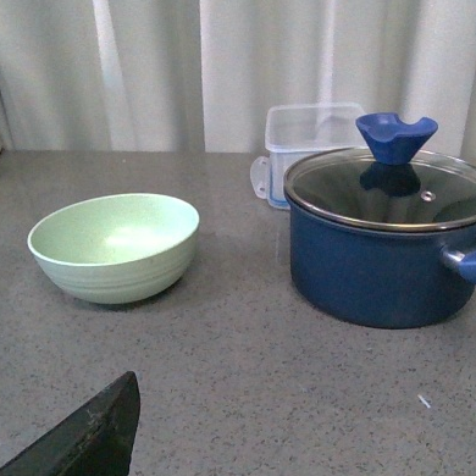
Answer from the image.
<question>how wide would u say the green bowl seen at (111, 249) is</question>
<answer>roughly 12.3 centimetres</answer>
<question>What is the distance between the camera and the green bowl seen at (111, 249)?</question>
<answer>roughly 44.5 centimetres</answer>
